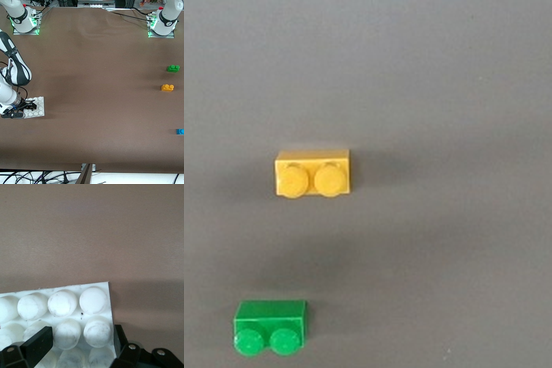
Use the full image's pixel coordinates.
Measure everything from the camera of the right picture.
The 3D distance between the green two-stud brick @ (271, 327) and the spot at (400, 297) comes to 5 inches.
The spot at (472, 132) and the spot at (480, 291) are 6 inches apart.
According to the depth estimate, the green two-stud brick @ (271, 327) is 21 inches from the camera.
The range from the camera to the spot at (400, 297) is 23 inches.
